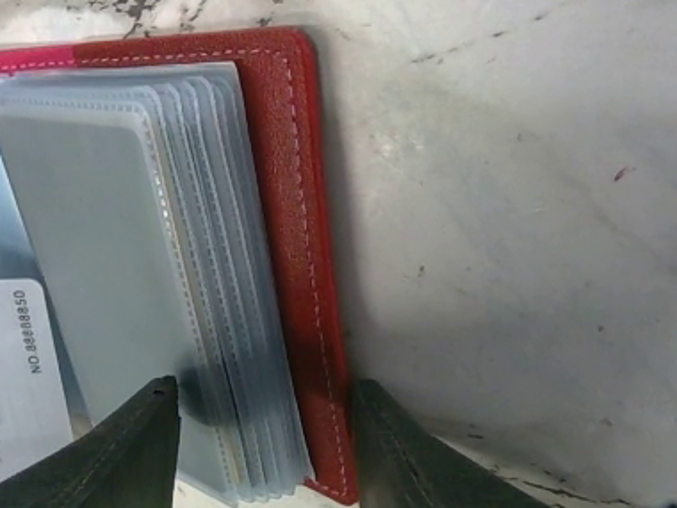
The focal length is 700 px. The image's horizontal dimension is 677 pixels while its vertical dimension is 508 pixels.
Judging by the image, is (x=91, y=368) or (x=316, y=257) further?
(x=91, y=368)

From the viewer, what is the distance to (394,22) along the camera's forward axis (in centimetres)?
11.2

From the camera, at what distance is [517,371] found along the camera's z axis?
12.9cm

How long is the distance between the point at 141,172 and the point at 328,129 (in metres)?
0.034

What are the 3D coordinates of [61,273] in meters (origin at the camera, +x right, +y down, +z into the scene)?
(-0.065, 0.005, 0.160)

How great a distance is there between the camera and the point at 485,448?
140 millimetres

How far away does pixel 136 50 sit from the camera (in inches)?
5.40

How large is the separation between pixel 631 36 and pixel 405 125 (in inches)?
1.42

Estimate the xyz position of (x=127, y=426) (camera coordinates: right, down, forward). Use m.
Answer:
(-0.034, 0.028, 0.110)

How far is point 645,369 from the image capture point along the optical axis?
4.60 inches

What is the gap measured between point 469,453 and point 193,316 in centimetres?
6.3

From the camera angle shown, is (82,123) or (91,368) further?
(91,368)

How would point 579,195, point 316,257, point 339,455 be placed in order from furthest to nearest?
point 339,455 → point 316,257 → point 579,195

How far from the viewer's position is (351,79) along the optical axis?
0.394ft

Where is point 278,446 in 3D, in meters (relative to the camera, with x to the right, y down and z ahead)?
(-0.013, 0.042, 0.149)

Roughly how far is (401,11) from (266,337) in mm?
66

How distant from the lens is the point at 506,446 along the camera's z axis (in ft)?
0.451

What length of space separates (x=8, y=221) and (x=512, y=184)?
12.4cm

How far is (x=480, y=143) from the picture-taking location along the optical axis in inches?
4.49

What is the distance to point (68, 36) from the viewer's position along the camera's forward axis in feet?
0.484

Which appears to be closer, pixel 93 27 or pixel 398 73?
pixel 398 73

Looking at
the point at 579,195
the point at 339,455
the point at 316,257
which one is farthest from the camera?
the point at 339,455
